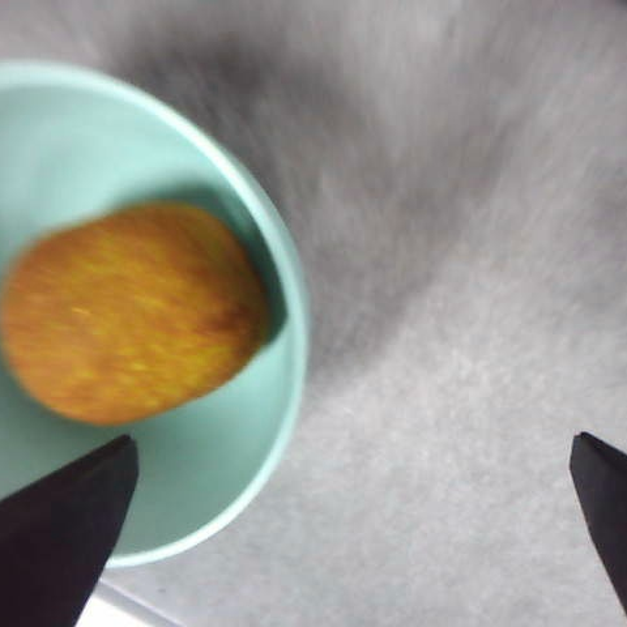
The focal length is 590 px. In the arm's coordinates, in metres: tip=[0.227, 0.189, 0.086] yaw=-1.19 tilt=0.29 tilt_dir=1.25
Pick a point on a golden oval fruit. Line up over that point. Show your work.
Golden oval fruit: pixel (128, 311)
Spot straight below the gripper: (399, 374)
Error right in the image ~ -0.061 m
Error up in the image ~ 0.025 m
Image right, in the arm's axes = (cos(yaw), sin(yaw)) = (cos(-1.19), sin(-1.19)) = (0.372, -0.928)
Image up, in the arm's axes = (-sin(yaw), cos(yaw)) = (0.928, 0.372)
Move = error right * image right + error up * image up = -0.061 * (0.372, -0.928) + 0.025 * (0.928, 0.372) = (0.001, 0.066) m
Goal = tip + move = (0.227, 0.189) + (0.001, 0.066) = (0.228, 0.255) m
Distance to move = sqrt(0.001**2 + 0.066**2) = 0.066 m
Already lined up (within 0.02 m)? 0.066 >= 0.02, so no
